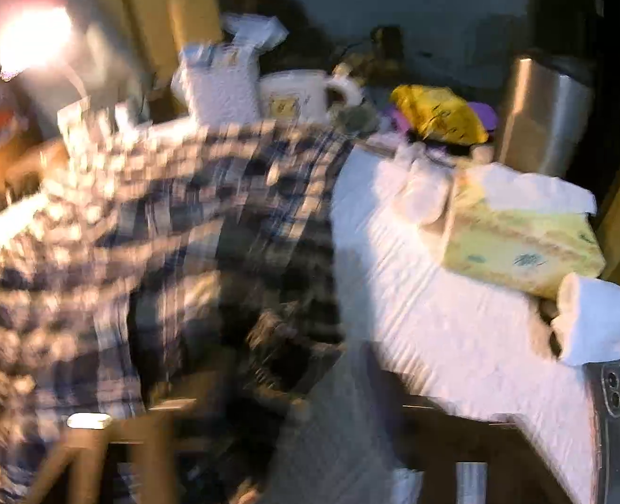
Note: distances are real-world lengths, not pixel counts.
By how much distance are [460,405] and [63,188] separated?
0.553 metres

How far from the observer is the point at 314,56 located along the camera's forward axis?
1.321 feet

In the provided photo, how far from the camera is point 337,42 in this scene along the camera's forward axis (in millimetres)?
392

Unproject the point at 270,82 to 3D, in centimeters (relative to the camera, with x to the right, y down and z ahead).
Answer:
(-5.0, -22.7, 33.6)

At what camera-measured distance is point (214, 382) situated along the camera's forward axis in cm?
8.3

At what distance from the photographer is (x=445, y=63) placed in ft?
1.358

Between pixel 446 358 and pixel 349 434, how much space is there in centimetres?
6.7

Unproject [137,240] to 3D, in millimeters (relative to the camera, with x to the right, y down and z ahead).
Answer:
(-148, -12, 217)

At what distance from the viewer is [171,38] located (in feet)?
1.067

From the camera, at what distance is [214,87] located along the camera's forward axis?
0.320 m

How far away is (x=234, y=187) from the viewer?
24.5cm

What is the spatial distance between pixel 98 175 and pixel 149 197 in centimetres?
16.3

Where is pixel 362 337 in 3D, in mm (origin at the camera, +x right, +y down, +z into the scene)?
(29, 47, 153)

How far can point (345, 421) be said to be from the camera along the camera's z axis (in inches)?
4.69

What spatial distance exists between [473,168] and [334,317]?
14.4 cm

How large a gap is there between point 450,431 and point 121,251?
251 mm

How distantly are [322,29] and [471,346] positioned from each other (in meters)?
0.487

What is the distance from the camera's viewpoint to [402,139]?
0.323m

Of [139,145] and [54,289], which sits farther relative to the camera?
[139,145]

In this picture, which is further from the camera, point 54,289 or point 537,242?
point 54,289

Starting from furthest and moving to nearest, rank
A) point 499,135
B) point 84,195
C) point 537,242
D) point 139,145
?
point 139,145
point 84,195
point 499,135
point 537,242

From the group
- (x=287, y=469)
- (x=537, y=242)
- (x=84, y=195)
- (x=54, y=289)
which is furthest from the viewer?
(x=84, y=195)

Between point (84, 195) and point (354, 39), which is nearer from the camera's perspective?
point (84, 195)
